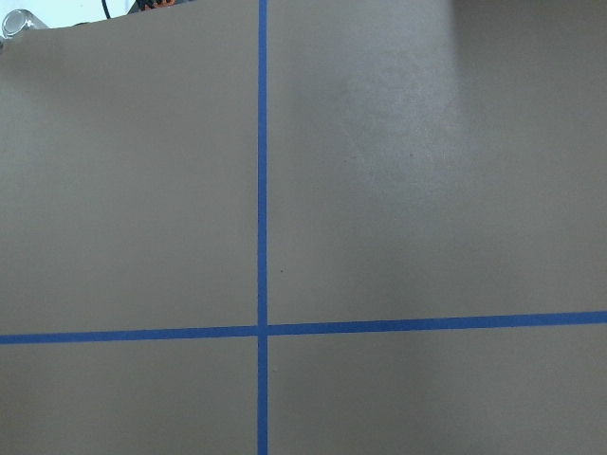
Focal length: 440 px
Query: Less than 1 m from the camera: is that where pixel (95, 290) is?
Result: yes
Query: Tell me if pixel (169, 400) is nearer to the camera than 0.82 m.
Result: yes
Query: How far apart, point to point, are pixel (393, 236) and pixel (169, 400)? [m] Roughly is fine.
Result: My estimate is 0.27 m.
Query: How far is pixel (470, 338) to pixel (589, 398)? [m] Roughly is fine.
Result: My estimate is 0.10 m.
